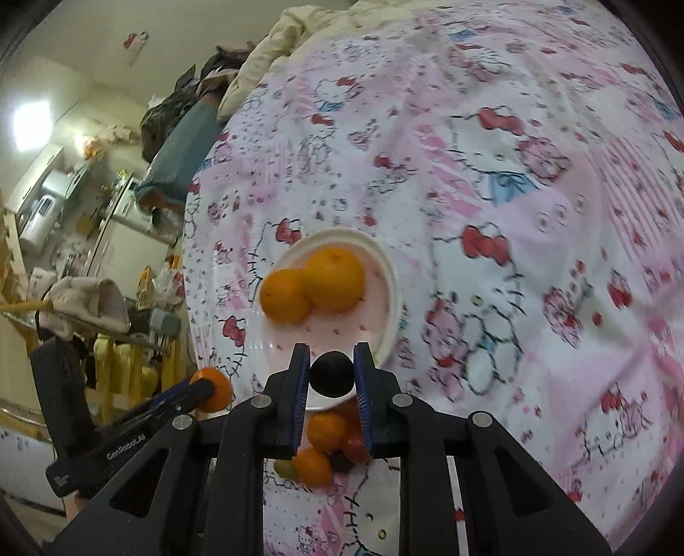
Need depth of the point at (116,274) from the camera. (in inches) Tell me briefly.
The depth of the point at (116,274) is 71.6 inches.
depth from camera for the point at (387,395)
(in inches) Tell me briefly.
The depth of the point at (387,395) is 3.2 inches.
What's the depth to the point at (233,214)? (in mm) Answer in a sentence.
The point at (233,214) lies at roughly 452 millimetres from the camera.
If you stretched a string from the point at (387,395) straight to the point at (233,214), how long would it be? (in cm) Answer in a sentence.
The segment joining the point at (387,395) and the point at (233,214) has a length of 45.2 centimetres.
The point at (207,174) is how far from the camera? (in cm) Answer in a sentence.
The range from the camera to the point at (207,174) is 47.5 centimetres.
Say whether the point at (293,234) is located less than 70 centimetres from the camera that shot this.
yes
